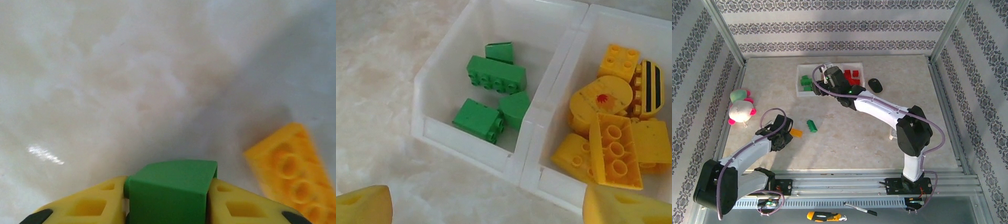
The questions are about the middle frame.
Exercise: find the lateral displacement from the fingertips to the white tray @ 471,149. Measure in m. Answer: left 0.014 metres
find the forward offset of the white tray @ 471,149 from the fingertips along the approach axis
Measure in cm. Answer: around 15.4 centimetres
